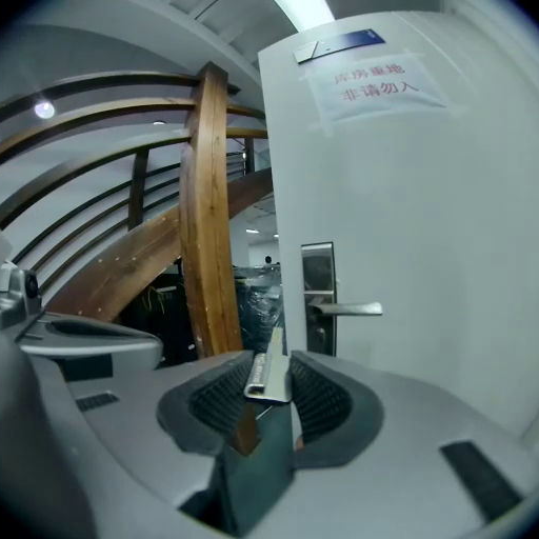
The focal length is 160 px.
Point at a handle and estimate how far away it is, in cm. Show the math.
Location: (353, 308)
Edges: (312, 306), (382, 311)
Apparent size = √((382 − 312)² + (311 − 306)²) = 70 px
True size ≈ 11.9 cm
Distance from the camera = focal length × true size ÷ apparent size = 160 × 11.9 ÷ 70 = 27.2 cm
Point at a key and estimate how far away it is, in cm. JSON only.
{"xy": [268, 374], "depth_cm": 9.7}
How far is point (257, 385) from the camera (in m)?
0.09
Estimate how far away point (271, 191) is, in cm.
115.4
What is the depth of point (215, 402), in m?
0.06
